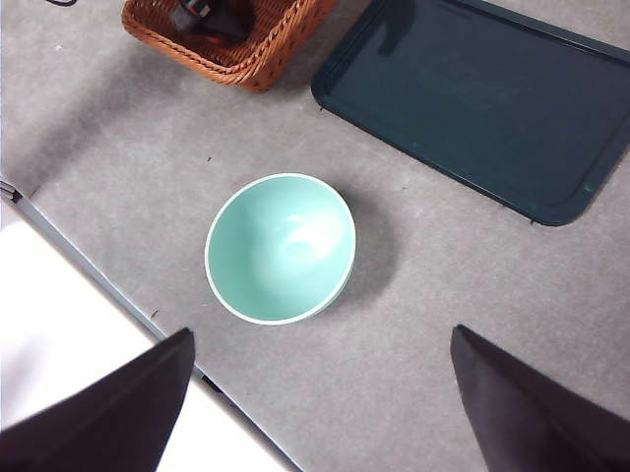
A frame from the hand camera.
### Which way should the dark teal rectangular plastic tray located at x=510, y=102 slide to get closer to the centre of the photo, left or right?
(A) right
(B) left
B

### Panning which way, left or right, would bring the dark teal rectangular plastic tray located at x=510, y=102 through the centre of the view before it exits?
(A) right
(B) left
A

